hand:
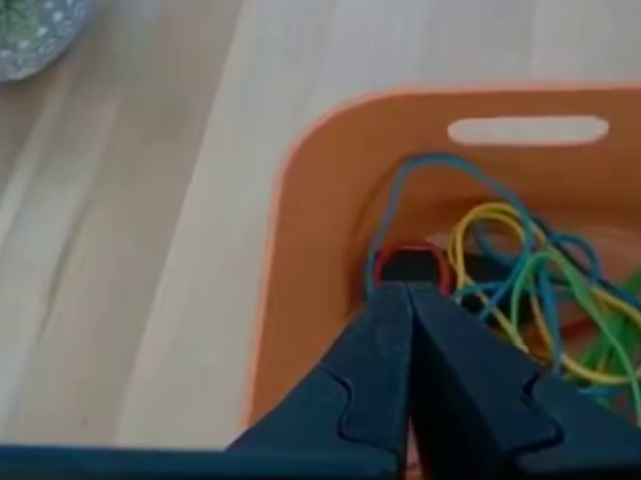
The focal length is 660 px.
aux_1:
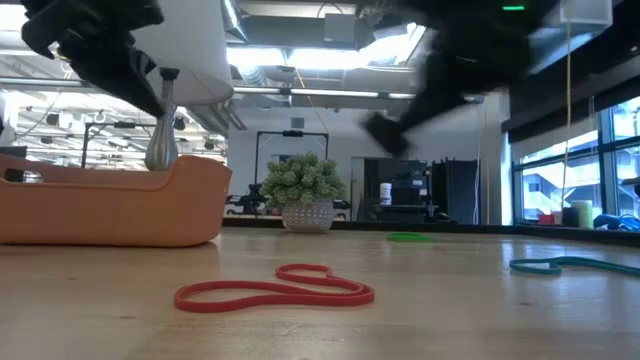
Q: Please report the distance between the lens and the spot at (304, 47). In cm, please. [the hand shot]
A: 30.6
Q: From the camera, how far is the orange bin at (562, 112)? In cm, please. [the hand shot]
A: 19.0
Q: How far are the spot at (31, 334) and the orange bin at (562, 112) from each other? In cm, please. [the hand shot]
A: 22.7
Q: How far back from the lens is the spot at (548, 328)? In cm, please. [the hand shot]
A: 21.6
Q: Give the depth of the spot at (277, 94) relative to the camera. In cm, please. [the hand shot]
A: 29.9
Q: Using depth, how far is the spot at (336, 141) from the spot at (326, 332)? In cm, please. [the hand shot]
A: 6.5
